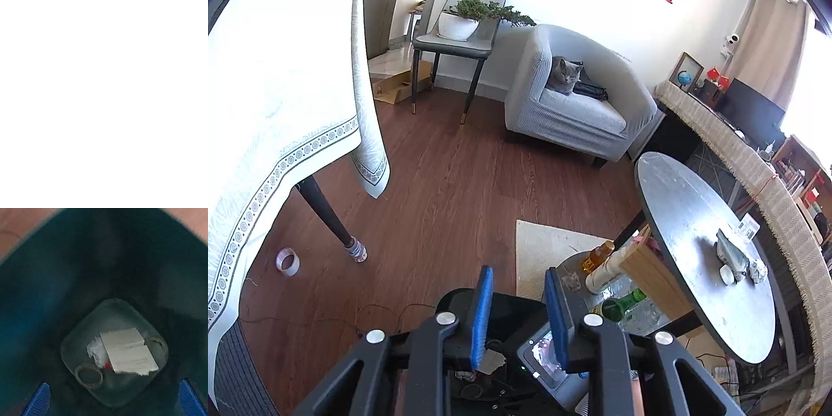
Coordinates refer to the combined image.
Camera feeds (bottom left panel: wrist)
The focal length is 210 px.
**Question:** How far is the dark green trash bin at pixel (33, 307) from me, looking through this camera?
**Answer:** About 23 centimeters

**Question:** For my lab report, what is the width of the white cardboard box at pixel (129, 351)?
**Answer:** About 7 centimeters

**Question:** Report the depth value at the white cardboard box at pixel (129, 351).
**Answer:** About 36 centimeters

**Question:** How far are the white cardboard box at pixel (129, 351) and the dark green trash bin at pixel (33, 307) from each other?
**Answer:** About 19 centimeters

